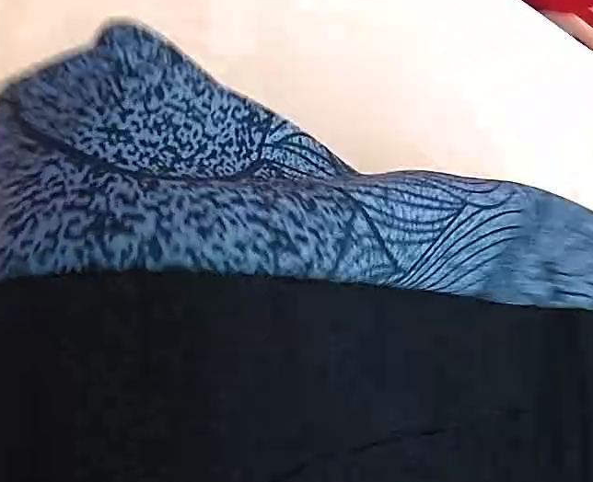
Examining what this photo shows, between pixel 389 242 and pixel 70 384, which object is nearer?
pixel 70 384

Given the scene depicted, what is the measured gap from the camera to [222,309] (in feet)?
0.297

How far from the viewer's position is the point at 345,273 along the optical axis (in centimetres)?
10.4

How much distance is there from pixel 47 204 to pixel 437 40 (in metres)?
0.256

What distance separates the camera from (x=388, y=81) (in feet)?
0.833

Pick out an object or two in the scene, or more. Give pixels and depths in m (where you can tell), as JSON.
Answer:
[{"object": "blue speckled cuff band", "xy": [243, 191]}, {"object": "pants", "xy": [289, 467], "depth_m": 0.090}]

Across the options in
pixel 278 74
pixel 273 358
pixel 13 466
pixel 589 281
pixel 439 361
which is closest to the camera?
pixel 13 466

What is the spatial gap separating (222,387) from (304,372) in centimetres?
1.6

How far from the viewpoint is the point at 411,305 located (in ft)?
0.380

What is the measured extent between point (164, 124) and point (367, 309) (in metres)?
0.050

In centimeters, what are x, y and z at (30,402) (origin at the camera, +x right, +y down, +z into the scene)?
(-3.9, 2.3, 7.4)

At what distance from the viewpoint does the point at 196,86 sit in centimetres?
9.9

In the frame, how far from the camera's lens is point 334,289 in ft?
0.342

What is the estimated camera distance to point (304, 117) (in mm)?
225

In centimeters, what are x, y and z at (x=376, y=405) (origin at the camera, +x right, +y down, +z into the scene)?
(1.6, 3.0, 10.3)

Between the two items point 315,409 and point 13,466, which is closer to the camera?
point 13,466

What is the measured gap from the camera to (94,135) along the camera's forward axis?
8.9 cm

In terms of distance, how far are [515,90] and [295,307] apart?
0.270m
